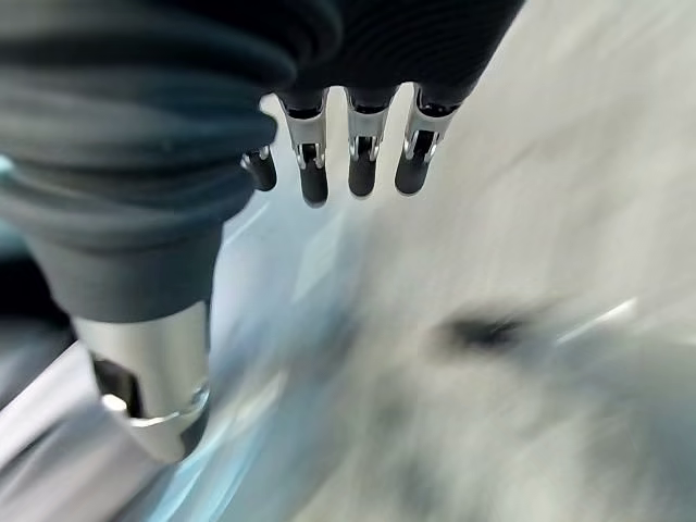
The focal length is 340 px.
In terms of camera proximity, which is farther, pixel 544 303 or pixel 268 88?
pixel 544 303

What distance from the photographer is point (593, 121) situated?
1.613 feet

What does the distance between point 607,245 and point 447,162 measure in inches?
10.08

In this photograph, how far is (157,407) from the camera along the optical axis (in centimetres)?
6.9

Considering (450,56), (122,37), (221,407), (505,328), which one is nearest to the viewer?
(122,37)

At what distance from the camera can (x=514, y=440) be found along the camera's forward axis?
1.589 ft

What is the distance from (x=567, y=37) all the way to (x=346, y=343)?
587 mm

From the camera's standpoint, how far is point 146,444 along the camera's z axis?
0.08 metres

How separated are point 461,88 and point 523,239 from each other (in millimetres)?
485

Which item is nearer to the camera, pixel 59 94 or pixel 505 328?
pixel 59 94

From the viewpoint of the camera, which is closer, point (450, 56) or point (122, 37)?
point (122, 37)

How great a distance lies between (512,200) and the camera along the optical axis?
0.52 metres

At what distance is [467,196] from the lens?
1.798 ft

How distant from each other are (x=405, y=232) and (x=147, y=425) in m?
0.55

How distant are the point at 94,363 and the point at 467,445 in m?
0.56

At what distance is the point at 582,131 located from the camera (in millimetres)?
496

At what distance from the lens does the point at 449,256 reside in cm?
54.8

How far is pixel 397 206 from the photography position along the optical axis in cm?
59.1

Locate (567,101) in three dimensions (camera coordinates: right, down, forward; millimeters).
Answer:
(350, -260, 506)

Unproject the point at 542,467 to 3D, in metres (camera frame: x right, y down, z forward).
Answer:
(0.290, 0.261, 0.469)

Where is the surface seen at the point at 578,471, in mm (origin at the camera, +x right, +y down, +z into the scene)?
(330, 260, 454)

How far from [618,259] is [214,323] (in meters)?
0.53

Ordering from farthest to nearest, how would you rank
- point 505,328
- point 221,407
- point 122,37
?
point 505,328
point 221,407
point 122,37
